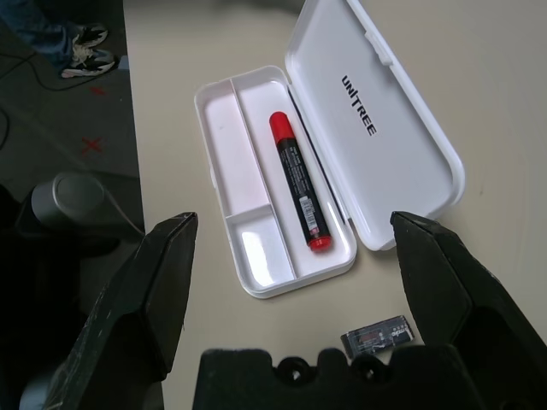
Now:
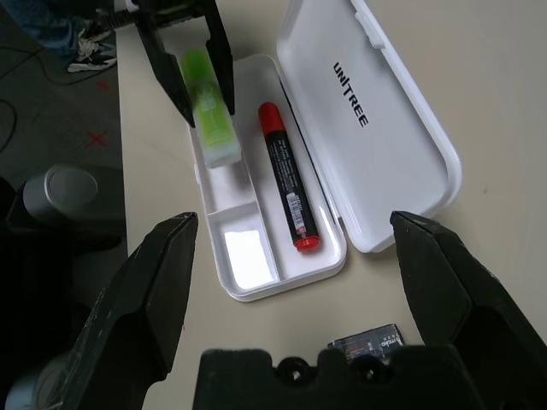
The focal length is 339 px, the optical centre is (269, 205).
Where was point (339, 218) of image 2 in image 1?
[349, 219]
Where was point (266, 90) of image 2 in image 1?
[276, 100]
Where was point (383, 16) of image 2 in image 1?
[383, 31]
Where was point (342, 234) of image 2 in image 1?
[352, 234]
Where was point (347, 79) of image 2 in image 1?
[355, 91]
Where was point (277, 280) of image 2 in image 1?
[292, 278]
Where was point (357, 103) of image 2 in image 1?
[365, 114]
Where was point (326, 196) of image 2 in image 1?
[336, 199]
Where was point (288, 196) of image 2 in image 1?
[301, 199]
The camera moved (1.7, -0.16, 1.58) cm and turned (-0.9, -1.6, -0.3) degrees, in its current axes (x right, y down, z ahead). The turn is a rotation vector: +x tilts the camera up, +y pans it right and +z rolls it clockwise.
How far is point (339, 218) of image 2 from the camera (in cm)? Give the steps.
In image 1: (349, 219)
Lens distortion: small
With the camera's turn undone = (349, 219) rotated by (0.9, 1.6, 0.3) degrees = (359, 214)
Shift in x = 359 - 339 = 20 px
Pixels from centre = 359 - 269 = 90 px
Depth = (focal length * move right - pixels from centre * move ahead) / shift = (339 * 1.7 - 90 * 1.58) / 20 = (576.3 - 142.2) / 20 = 434.1 / 20 = 21.7 cm
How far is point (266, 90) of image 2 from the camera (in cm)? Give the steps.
In image 1: (276, 100)
Lens distortion: small
With the camera's turn undone = (276, 100) rotated by (0.9, 1.6, 0.3) degrees = (286, 94)
Shift in x = 286 - 266 = 20 px
Pixels from centre = 286 - 269 = 17 px
Depth = (focal length * move right - pixels from centre * move ahead) / shift = (339 * 1.7 - 17 * 1.58) / 20 = (576.3 - 26.86) / 20 = 549.44 / 20 = 27.5 cm
